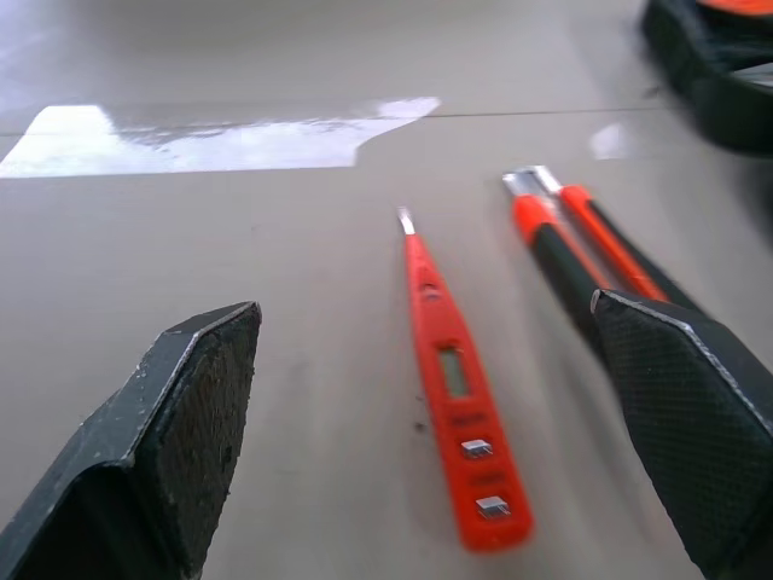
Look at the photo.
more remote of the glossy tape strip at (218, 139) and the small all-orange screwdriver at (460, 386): glossy tape strip
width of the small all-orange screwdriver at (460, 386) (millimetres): 16
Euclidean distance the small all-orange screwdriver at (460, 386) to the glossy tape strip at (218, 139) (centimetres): 15.7
